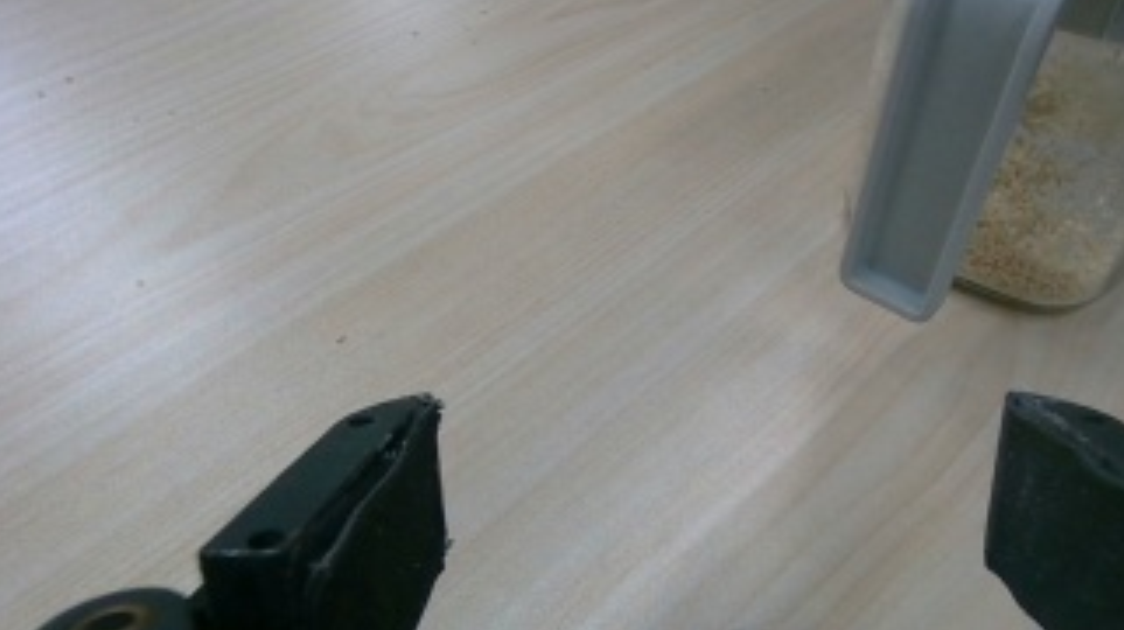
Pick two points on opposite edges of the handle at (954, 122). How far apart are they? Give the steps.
Actual span ≈ 2.2 cm
Endpoints: (888, 95), (1008, 144)
Span in the image = sqrt((1008 - 888)^2 + (144 - 95)^2) = 130 px
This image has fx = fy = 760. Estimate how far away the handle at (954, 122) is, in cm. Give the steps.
Distance = focal length * actual span / span in the image = 760 * 2.2 / 130 = 12.9 cm
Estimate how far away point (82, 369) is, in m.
0.181
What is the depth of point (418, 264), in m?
0.203
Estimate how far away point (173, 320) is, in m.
0.191
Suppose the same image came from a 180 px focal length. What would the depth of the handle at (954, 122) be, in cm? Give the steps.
Distance = focal length * actual span / span in the image = 180 * 2.2 / 130 = 3.0 cm
